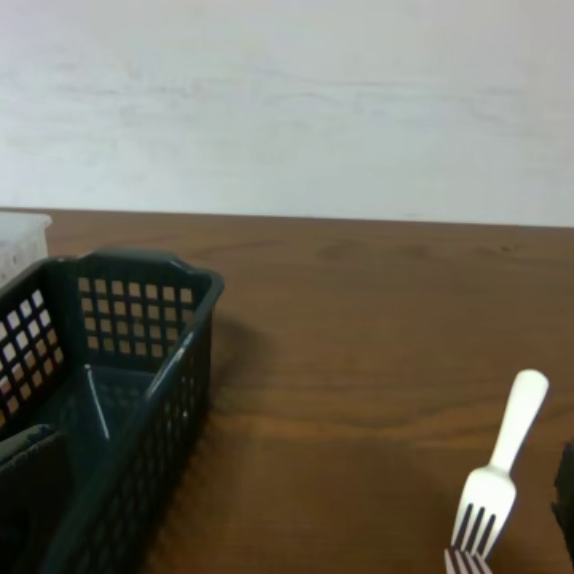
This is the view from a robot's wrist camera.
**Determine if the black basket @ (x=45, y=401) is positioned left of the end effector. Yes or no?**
yes

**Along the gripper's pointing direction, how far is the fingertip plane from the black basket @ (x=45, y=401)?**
approximately 20.9 cm

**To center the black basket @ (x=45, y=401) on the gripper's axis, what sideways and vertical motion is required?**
left: 17.8 cm, down: 14.3 cm

